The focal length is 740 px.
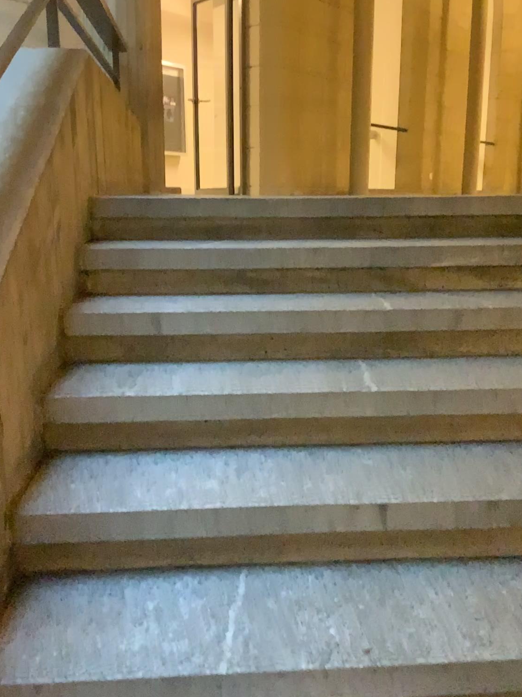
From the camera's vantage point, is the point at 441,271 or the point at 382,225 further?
the point at 382,225

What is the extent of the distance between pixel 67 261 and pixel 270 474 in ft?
3.01

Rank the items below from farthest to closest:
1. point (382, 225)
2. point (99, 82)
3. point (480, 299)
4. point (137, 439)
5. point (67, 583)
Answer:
1. point (99, 82)
2. point (382, 225)
3. point (480, 299)
4. point (137, 439)
5. point (67, 583)

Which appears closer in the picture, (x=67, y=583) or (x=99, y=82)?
(x=67, y=583)

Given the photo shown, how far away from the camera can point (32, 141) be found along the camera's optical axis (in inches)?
79.9

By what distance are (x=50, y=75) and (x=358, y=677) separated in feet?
6.77

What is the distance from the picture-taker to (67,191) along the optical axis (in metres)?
2.25

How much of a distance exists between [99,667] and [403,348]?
1.27 metres

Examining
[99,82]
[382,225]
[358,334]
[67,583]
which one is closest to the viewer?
[67,583]

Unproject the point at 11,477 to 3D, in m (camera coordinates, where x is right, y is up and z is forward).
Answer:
(-0.51, -0.27, 1.53)

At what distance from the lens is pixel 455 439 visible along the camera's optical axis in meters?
1.88

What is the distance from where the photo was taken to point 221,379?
1971 mm

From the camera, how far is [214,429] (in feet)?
6.00

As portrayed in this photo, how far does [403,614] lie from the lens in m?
1.40

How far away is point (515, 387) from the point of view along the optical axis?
6.27 feet

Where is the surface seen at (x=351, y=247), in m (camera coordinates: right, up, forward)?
(0.32, 0.36, 2.64)

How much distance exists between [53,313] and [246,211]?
0.97 meters

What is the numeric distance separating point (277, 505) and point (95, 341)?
2.64 ft

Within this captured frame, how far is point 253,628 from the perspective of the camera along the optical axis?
1357 millimetres

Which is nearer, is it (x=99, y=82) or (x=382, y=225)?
(x=382, y=225)

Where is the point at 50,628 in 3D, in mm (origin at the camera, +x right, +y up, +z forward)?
(-387, -513, 1360)

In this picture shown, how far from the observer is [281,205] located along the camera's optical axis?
107 inches

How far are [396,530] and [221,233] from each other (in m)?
1.42
